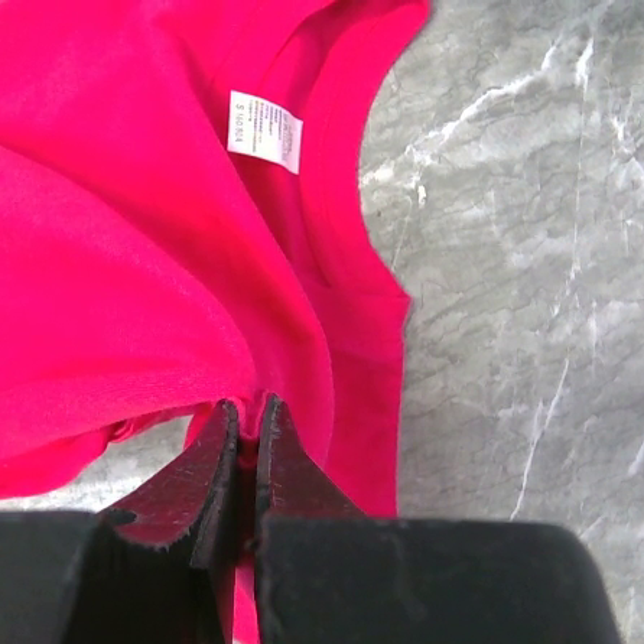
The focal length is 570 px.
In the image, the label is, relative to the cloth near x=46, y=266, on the right.
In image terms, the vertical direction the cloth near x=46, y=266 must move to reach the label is up.
